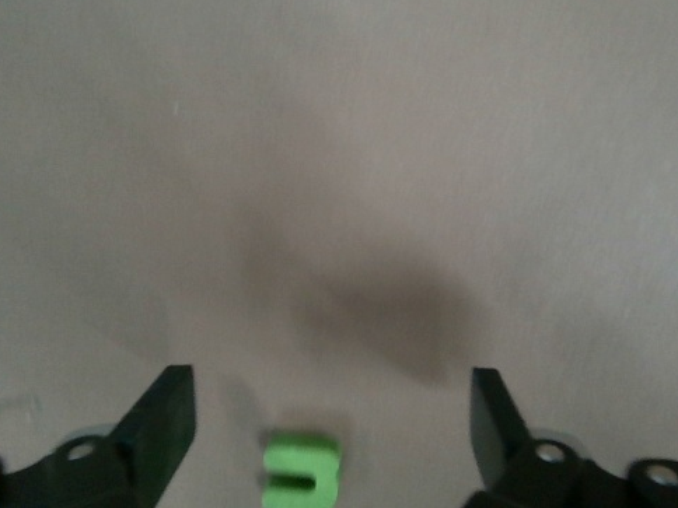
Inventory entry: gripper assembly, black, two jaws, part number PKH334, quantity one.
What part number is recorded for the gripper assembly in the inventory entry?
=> PKH334
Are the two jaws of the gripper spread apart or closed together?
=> Spread apart
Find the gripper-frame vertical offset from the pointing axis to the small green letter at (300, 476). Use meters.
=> 0.024 m down
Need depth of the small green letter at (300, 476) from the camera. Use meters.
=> about 0.169 m
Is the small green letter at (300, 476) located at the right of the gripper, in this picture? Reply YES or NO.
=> NO
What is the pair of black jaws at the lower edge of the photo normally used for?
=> The jaws are normally used for grasping and holding objects.
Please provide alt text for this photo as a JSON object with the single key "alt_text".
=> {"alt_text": "A bright green object on a plain pale surface, seen between two black gripper jaws."}
